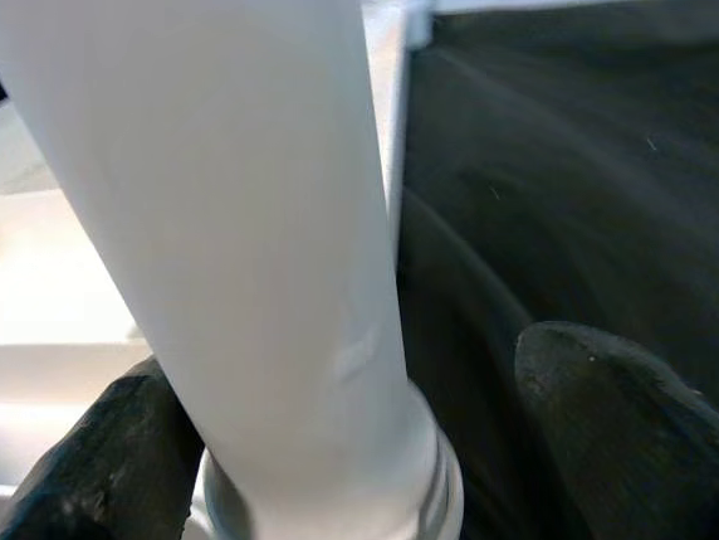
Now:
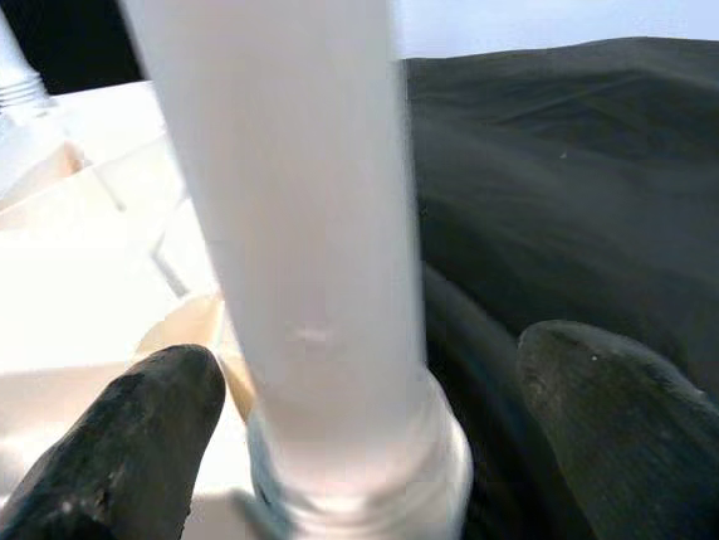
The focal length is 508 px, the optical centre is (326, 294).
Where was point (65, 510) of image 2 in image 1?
on the gripper
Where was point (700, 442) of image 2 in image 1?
on the gripper
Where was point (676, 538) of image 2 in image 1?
on the gripper
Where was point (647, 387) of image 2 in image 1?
on the gripper
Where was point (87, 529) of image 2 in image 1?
on the gripper
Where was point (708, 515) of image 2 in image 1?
on the gripper
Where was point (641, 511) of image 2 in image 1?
on the gripper
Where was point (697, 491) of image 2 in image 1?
on the gripper
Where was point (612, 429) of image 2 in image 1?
on the gripper
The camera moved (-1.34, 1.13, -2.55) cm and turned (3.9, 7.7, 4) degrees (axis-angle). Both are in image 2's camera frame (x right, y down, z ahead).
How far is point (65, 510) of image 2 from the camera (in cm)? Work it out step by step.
In image 1: it moves with the camera, so can't triangulate
Estimated depth ≈ 5.8 cm
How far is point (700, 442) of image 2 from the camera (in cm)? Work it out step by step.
In image 1: it moves with the camera, so can't triangulate
Estimated depth ≈ 6.2 cm
